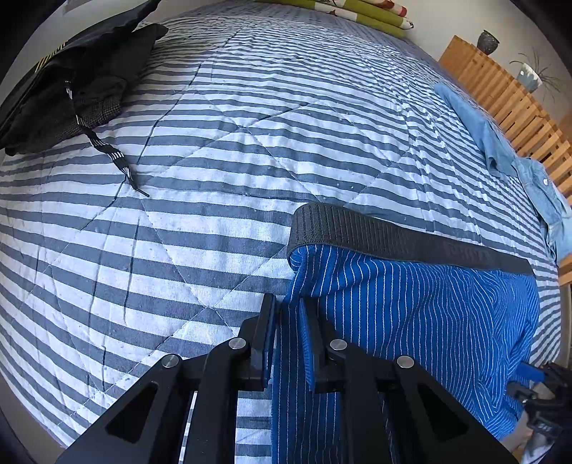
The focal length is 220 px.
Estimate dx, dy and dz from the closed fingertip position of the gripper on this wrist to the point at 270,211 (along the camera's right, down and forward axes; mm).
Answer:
(-11, -54, 6)

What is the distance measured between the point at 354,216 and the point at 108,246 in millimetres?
161

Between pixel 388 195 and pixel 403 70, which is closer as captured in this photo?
pixel 388 195

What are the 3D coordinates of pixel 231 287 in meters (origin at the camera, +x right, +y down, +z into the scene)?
(-0.030, 0.025, 0.114)

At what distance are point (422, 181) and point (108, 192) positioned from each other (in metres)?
0.271

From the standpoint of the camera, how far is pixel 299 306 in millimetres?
115

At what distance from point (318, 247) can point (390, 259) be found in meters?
0.052

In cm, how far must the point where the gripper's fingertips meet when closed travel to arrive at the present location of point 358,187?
9.7

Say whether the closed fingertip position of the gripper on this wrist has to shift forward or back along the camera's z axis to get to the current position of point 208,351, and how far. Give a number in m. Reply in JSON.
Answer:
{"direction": "back", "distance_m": 0.032}

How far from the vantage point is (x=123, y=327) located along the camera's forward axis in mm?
92

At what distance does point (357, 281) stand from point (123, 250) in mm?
144

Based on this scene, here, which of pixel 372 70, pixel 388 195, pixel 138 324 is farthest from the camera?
pixel 372 70

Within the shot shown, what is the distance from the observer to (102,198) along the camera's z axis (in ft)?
0.380

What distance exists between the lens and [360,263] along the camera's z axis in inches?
4.92

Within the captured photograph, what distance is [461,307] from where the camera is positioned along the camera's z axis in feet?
0.407

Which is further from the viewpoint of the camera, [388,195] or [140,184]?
[388,195]

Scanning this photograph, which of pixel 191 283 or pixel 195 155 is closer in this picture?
pixel 191 283

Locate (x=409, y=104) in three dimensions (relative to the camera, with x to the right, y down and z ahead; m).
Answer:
(0.183, -0.206, 0.243)

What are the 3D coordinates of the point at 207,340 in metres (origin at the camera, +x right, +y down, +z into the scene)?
(-0.042, 0.052, 0.101)

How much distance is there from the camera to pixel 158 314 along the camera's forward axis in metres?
0.100

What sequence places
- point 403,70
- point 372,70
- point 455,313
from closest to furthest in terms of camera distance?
point 455,313, point 372,70, point 403,70

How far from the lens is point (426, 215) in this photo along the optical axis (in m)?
0.162

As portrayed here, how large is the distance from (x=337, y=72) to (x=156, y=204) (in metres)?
0.294

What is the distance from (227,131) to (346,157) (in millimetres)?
101

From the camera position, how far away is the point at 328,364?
7.0 centimetres

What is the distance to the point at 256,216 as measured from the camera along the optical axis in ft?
0.435

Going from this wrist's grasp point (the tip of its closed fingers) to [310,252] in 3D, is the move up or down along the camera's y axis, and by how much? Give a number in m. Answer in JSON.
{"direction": "up", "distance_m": 0.029}
